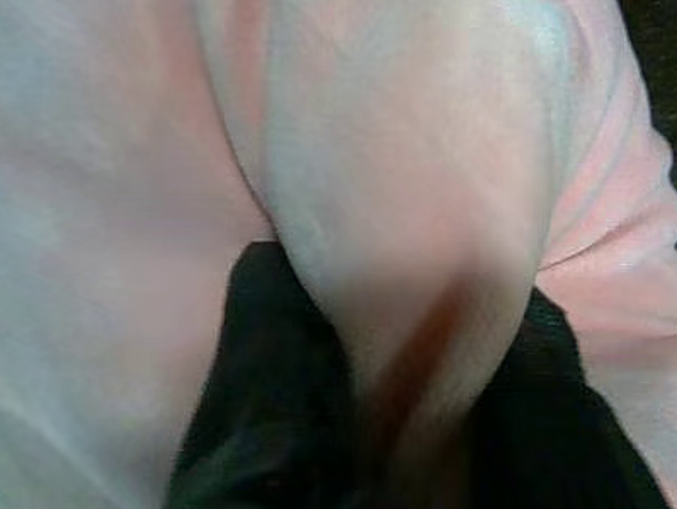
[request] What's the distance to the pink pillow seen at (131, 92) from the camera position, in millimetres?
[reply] 94
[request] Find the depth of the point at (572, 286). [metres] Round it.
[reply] 0.11
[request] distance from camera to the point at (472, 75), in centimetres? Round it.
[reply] 6
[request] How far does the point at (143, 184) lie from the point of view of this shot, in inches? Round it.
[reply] 4
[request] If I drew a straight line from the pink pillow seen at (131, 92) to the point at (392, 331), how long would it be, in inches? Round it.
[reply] 2
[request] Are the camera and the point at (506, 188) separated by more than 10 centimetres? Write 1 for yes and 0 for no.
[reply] 0
